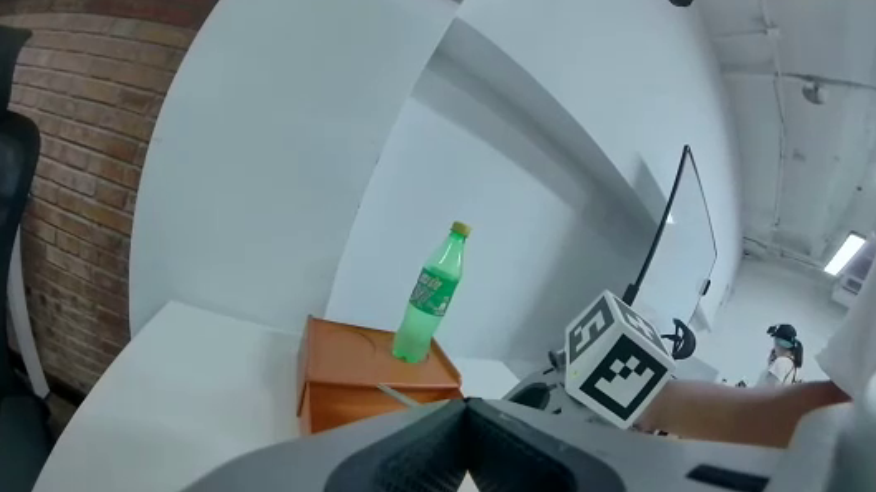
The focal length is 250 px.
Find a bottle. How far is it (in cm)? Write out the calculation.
Pixel: (433, 294)
Edge pixels: (414, 283), (450, 300)
Span in the image = √((450 - 414)² + (300 - 283)²) = 40 px
Actual span ≈ 6.1 cm
Depth = focal length · actual span / span in the image = 250 · 6.1 / 40 = 38.1 cm
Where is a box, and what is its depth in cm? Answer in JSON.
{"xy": [361, 373], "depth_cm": 32.2}
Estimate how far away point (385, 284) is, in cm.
68.5
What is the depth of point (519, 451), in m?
0.073
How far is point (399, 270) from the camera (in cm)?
69.3
